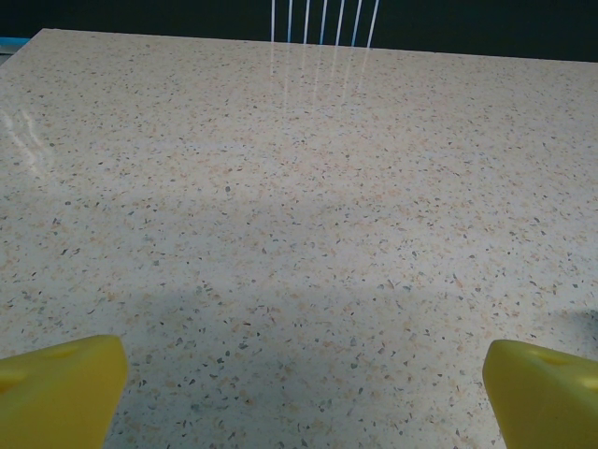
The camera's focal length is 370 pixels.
- Which is nearer to the camera, would you say: the spot at x=185, y=32 or the spot at x=139, y=148?
- The spot at x=139, y=148
- Along the viewing direction, how far away is the spot at x=382, y=182? Round it.
- ~10 inches
- In terms of distance to the camera, which is greater: the spot at x=332, y=36 or the spot at x=332, y=258?
- The spot at x=332, y=36
- In the actual world, the spot at x=332, y=258 is how far from the spot at x=139, y=148? Round it.
- ~7 inches
- Estimate depth: the spot at x=206, y=196. Round it.
- ~9 inches
- Estimate the distance from the camera to the spot at x=71, y=113. Round it.
- ~11 inches
